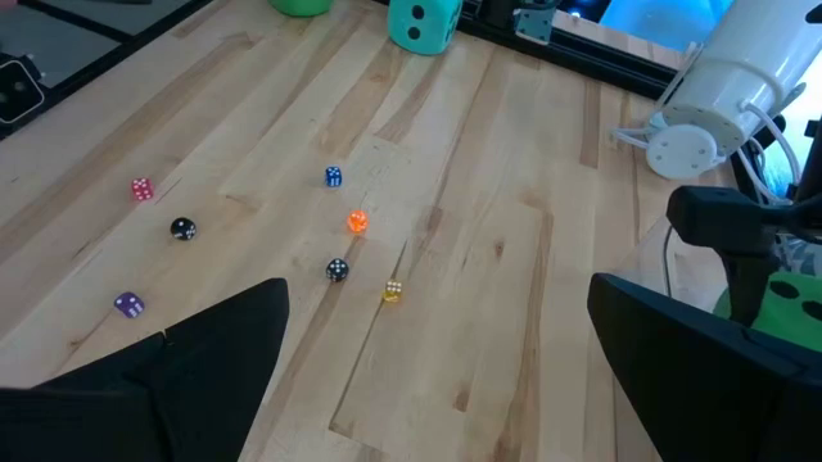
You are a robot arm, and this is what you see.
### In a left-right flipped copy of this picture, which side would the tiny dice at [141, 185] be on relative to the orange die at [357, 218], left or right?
Right.

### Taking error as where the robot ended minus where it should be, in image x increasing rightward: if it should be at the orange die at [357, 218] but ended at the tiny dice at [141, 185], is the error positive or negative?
Negative.

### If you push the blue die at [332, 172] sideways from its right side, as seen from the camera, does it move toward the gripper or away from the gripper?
Away from the gripper.

